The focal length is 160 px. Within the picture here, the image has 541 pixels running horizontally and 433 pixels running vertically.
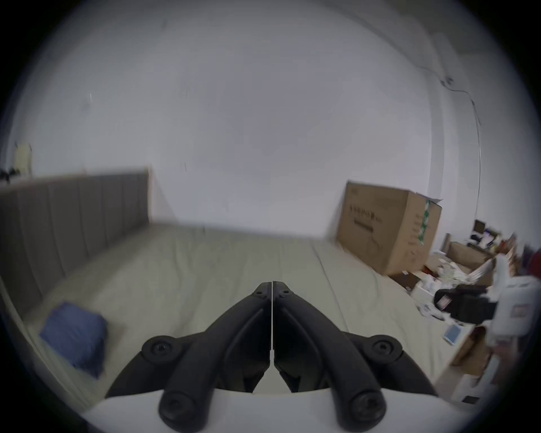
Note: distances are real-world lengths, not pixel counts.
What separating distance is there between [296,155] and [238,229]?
0.68 m

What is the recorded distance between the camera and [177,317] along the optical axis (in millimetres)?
336

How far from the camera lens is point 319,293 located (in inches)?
22.24

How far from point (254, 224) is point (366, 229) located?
2.588 ft

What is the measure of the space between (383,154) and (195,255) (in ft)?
5.56

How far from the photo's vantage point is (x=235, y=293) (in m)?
0.50

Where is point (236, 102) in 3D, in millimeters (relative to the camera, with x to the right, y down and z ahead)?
(-239, -801, 921)

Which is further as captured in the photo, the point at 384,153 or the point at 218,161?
the point at 384,153

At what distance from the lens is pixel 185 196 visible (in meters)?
1.04

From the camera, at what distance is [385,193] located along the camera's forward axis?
0.81m

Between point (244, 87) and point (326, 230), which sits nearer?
point (244, 87)

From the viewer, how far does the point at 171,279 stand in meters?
0.48

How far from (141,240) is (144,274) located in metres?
0.33

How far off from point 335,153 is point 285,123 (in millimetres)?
448

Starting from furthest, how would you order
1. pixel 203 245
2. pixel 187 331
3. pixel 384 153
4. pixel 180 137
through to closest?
pixel 384 153, pixel 180 137, pixel 203 245, pixel 187 331

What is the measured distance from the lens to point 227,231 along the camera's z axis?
107.9 cm

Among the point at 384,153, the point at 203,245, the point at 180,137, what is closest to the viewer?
the point at 203,245

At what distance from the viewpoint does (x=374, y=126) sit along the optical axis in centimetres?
111.1

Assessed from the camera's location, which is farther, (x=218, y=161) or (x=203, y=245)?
(x=218, y=161)

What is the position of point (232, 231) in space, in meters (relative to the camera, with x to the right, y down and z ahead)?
(-0.268, 0.098, 1.110)

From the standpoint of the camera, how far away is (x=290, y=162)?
1097mm

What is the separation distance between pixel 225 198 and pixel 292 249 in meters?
0.57

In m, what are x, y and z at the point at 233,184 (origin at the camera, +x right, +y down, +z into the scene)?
(-0.260, -0.228, 1.073)
